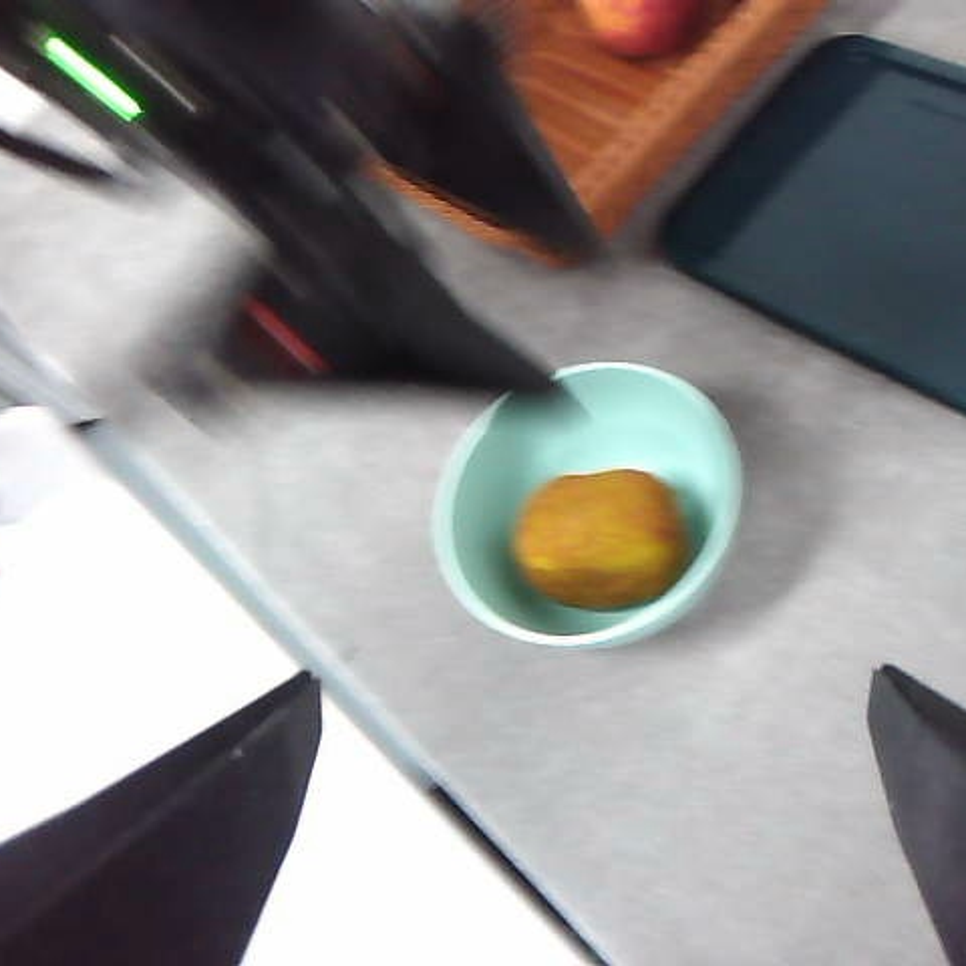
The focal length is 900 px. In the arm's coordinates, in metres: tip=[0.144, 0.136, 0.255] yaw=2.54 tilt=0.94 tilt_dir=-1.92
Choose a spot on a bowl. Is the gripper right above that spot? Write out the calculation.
Bowl: pixel (622, 413)
Where the gripper would land: (810, 891)
Error right in the picture: about -0.056 m
Error up in the picture: about 0.189 m
Picture right, in the arm's axes = (cos(yaw), sin(yaw)) = (cos(2.54), sin(2.54)) = (-0.824, 0.566)
Picture up, in the arm's axes = (-sin(yaw), cos(yaw)) = (-0.566, -0.824)
Move = error right * picture right + error up * picture up = -0.056 * (-0.824, 0.566) + 0.189 * (-0.566, -0.824) = (-0.061, -0.187) m
Goal = tip + move = (0.144, 0.136) + (-0.061, -0.187) = (0.083, -0.051) m
Distance to move = sqrt((-0.061)^2 + (-0.187)^2) = 0.197 m
Lined up (within 0.02 m)? 0.197 >= 0.02, so no
